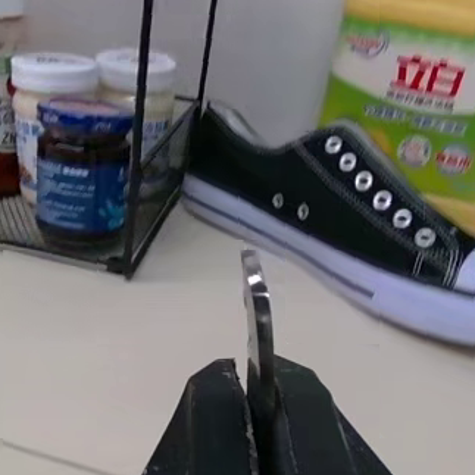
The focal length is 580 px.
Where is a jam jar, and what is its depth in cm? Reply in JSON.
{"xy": [81, 144], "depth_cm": 33.6}
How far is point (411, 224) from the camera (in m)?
0.339
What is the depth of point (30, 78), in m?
0.366
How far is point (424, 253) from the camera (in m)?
0.330
